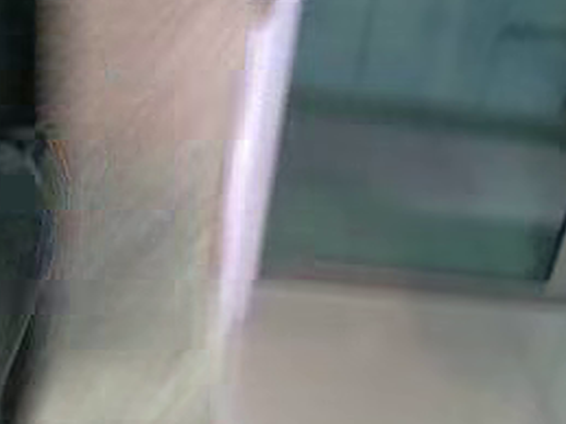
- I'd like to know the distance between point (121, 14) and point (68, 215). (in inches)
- About 1in
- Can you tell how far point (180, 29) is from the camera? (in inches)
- About 4in
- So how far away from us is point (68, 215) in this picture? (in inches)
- About 4in
